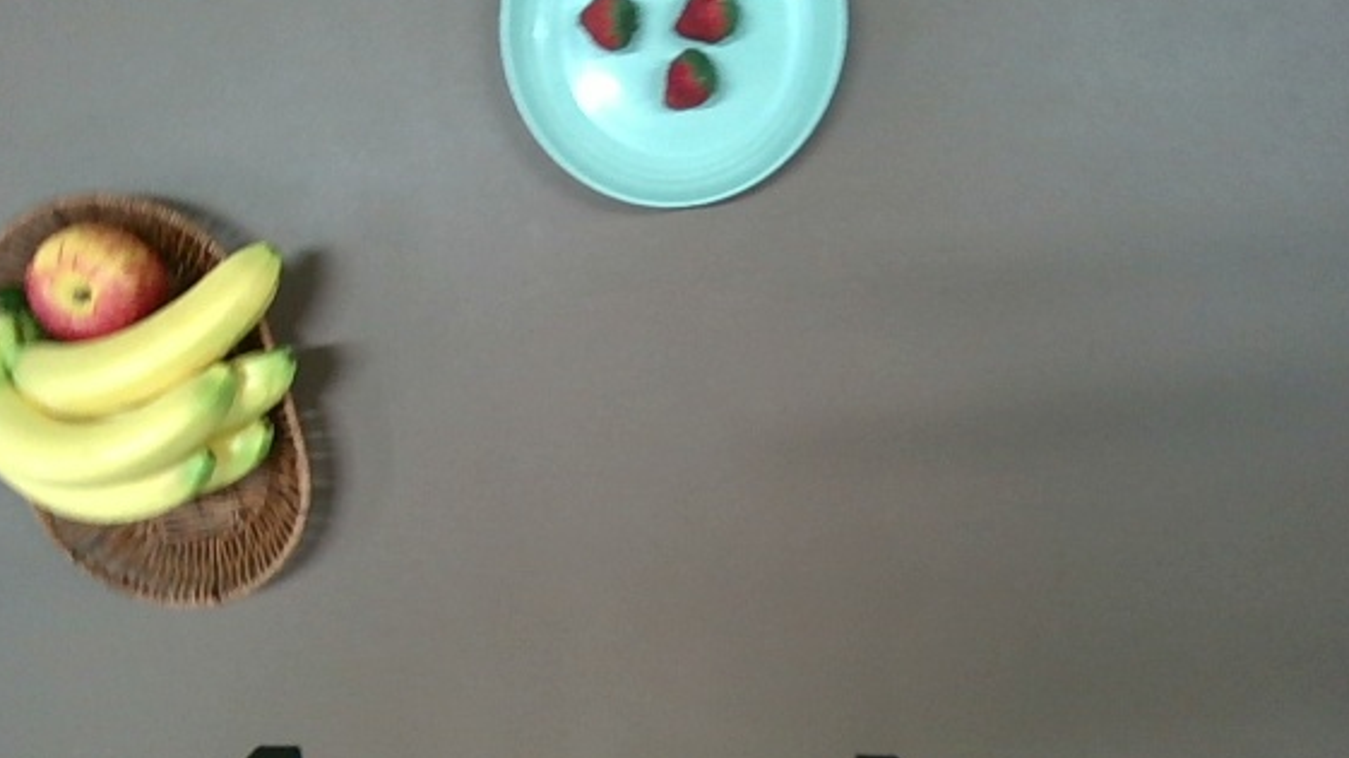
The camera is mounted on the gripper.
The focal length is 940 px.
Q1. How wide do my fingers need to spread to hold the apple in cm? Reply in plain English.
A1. Approximately 7.6 cm.

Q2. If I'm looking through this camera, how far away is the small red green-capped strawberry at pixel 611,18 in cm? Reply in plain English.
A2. I'd estimate 52.9 cm.

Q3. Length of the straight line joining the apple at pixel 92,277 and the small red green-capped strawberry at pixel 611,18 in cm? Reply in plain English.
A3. I'd say 34.0 cm.

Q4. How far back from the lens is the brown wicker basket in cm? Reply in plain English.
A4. Around 65.3 cm.

